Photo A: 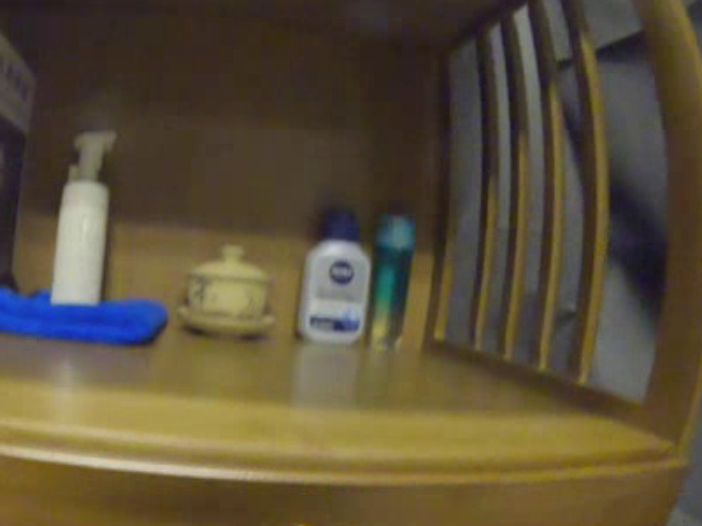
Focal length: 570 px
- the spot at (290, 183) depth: 62 cm
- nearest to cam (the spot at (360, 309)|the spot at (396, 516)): the spot at (396, 516)
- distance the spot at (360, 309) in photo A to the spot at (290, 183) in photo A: 18 cm
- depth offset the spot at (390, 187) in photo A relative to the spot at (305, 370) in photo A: 26 cm
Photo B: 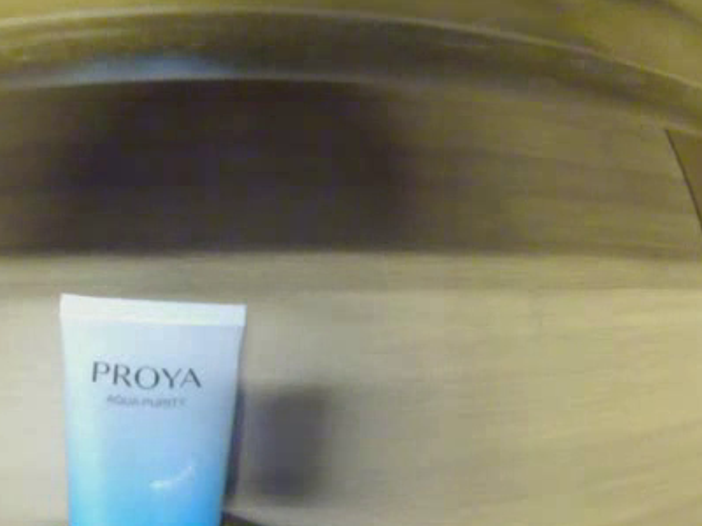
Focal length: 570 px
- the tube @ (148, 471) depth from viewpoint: 10 cm
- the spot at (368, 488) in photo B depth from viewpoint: 15 cm
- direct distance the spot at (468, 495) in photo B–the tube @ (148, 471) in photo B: 10 cm
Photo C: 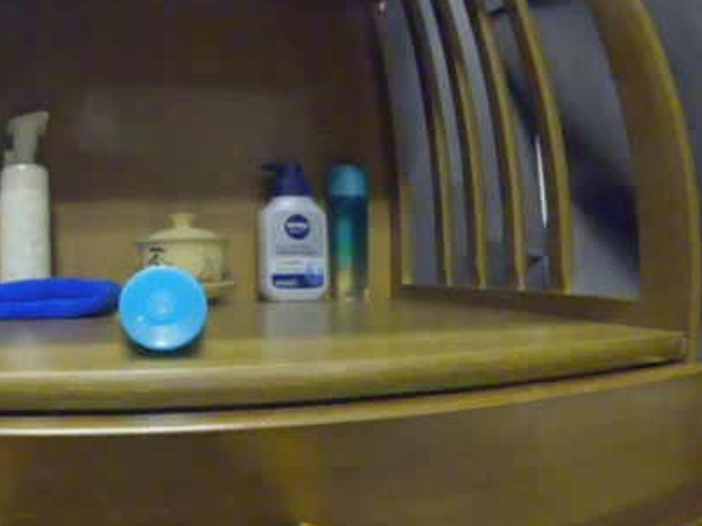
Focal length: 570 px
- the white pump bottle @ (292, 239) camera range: 49 cm
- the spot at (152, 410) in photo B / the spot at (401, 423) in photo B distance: 8 cm
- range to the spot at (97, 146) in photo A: 51 cm
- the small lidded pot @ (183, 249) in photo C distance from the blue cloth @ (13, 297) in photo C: 14 cm
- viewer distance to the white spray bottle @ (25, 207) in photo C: 40 cm
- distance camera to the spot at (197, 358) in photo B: 11 cm
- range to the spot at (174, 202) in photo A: 57 cm
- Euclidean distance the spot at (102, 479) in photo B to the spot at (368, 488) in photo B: 8 cm
